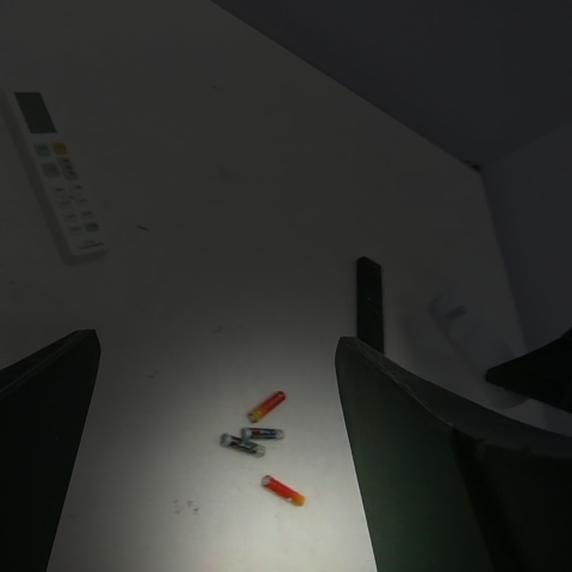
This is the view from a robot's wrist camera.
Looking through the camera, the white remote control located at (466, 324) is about 51.0 cm away.
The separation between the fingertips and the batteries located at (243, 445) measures 26.9 cm.
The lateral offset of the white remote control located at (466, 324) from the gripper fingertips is 25.9 cm right.
